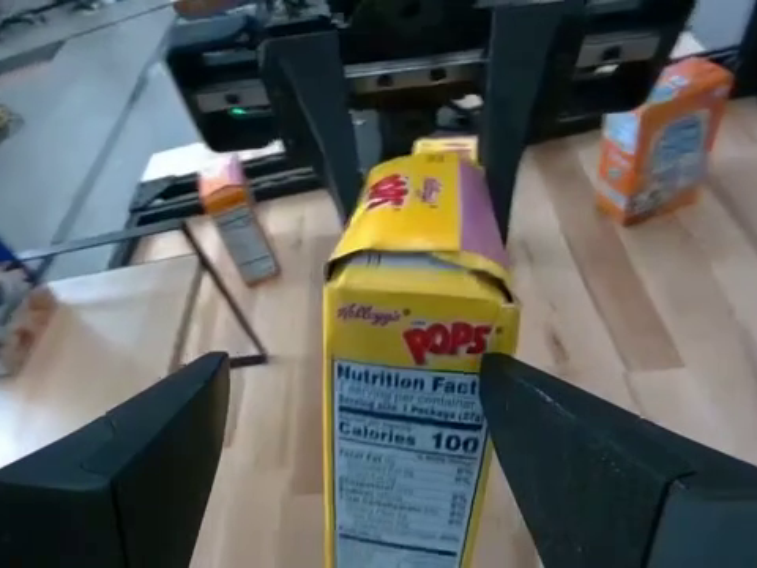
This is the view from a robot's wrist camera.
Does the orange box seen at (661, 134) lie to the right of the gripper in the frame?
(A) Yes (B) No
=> A
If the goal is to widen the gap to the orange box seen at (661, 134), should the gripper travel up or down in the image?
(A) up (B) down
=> B
